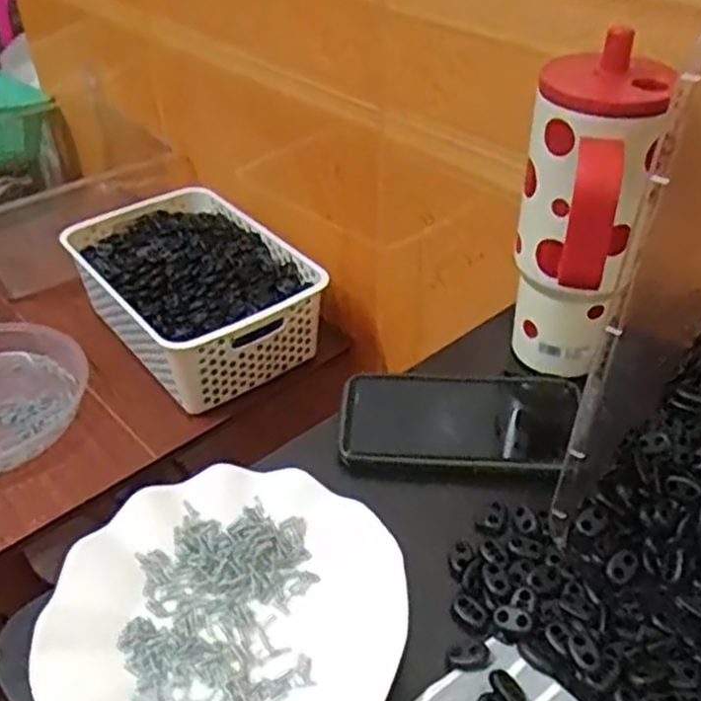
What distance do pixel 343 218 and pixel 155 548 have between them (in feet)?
1.708

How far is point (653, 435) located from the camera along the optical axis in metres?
0.451

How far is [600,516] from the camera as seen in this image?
1.433 ft

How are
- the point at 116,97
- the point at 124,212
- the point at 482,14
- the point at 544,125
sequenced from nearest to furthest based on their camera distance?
the point at 544,125 → the point at 482,14 → the point at 124,212 → the point at 116,97

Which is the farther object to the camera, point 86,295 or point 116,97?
point 116,97

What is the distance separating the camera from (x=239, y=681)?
1.274 ft

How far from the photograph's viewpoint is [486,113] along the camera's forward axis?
692 mm

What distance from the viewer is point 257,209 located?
1109mm

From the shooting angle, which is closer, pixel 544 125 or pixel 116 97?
pixel 544 125

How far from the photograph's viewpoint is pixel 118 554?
1.430ft

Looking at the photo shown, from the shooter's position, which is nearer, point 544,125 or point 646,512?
point 646,512

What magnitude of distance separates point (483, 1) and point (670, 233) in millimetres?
267

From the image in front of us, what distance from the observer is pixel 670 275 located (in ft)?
1.785

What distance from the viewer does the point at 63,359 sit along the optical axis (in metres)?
0.911

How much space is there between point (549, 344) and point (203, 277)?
1.489ft

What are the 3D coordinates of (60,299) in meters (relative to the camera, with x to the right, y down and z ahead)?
(-0.388, -0.068, 1.023)

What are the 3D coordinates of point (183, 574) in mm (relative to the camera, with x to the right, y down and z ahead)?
(-95, 126, 436)

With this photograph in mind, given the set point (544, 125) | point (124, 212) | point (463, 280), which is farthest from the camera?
point (124, 212)

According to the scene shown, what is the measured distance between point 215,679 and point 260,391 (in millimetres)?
513

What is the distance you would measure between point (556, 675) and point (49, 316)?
0.834 meters

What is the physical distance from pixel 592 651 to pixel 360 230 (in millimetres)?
570

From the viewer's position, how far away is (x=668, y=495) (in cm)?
43.5

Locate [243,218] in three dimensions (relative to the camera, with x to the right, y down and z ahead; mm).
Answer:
(-141, -173, 1002)
